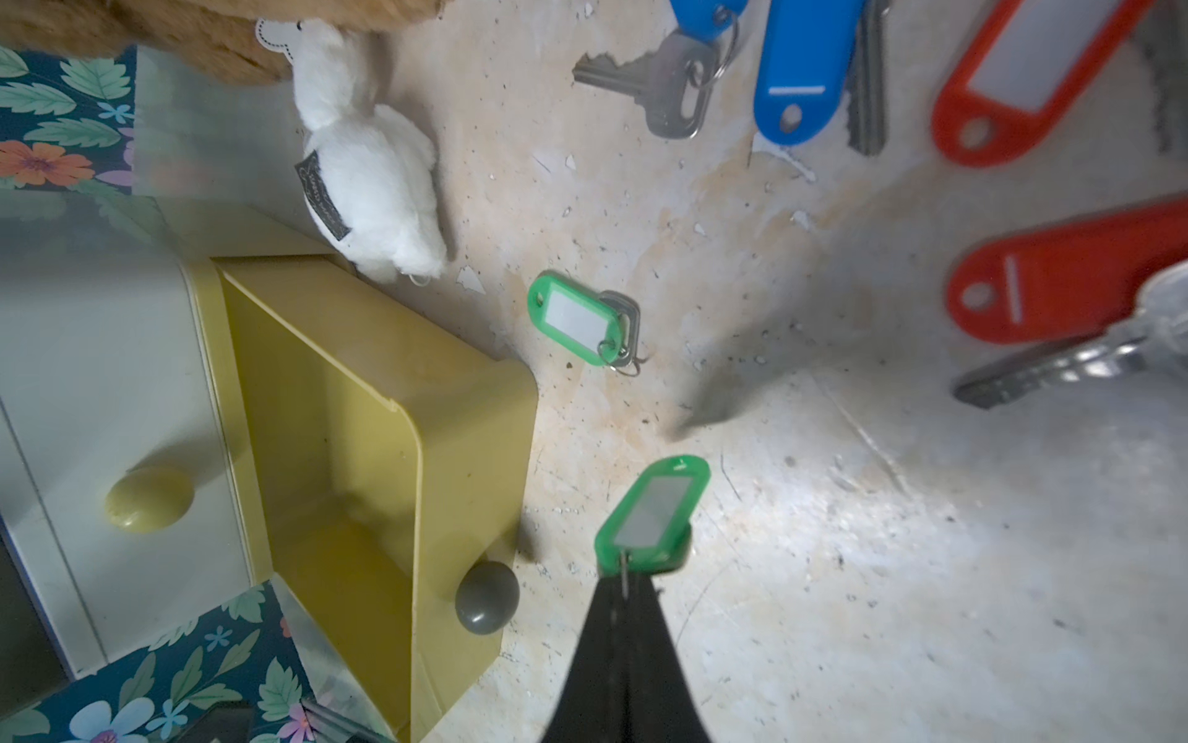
Would turning the camera left swing it away from or toward the yellow knob at (149, 499)?
1. toward
2. away from
1
Viewed from the camera, which direction does the grey knob at (486, 598) move if it trades places with the yellow knob at (149, 499): right or left?
1. right
2. left
2
